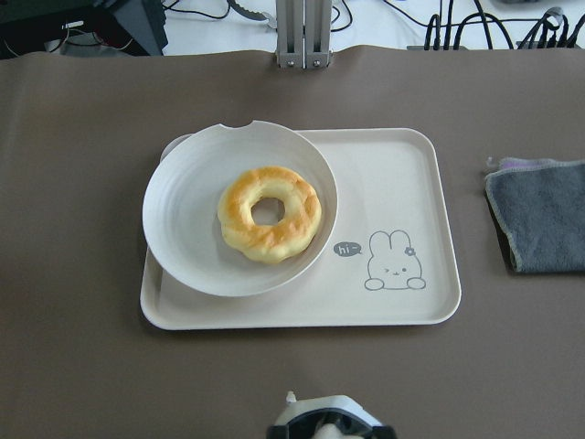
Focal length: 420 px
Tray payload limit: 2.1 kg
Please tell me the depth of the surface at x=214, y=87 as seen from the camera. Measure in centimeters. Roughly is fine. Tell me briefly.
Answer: Close to 53 centimeters.
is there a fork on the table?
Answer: No, there's no fork on the table.
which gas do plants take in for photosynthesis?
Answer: Plants take in carbon dioxide for photosynthesis.
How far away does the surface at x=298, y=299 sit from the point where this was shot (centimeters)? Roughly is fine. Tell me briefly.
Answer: Close to 41 centimeters.
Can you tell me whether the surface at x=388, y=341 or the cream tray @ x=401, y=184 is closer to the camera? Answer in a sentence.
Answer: I'd say the surface at x=388, y=341.
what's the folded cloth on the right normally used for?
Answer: It's normally used for wiping or drying surfaces.
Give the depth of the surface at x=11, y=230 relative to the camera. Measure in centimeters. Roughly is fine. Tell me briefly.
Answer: Approximately 45 centimeters.
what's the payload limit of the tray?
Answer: The tray's payload limit is 2.1 kg.
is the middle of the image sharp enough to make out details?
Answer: Yes, the middle of the image is reasonably sharp and details are easy to make out.
